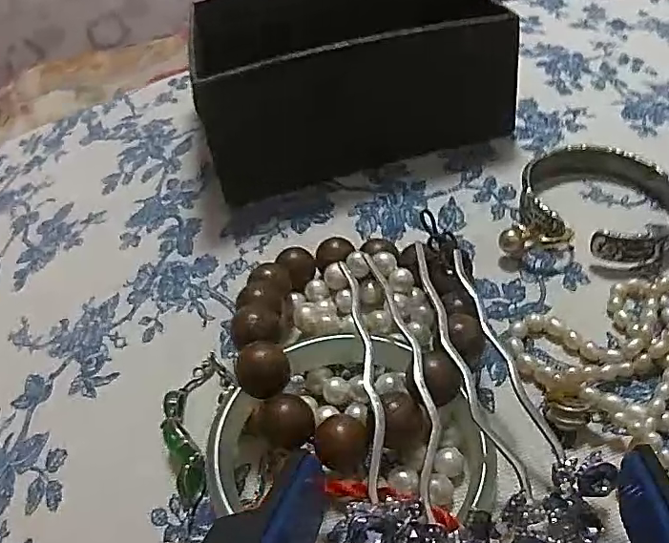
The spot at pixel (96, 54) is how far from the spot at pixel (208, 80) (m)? approx. 1.334 m
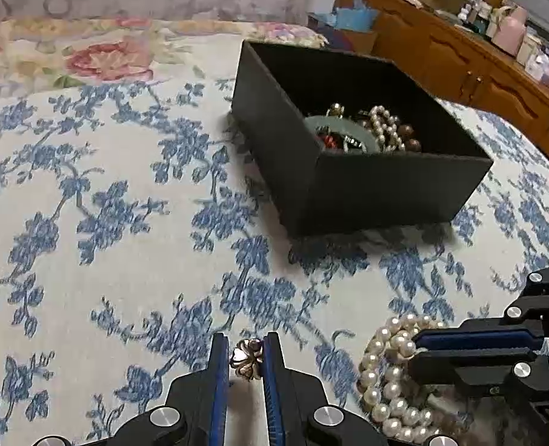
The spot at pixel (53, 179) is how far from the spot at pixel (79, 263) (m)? approx. 0.064 m
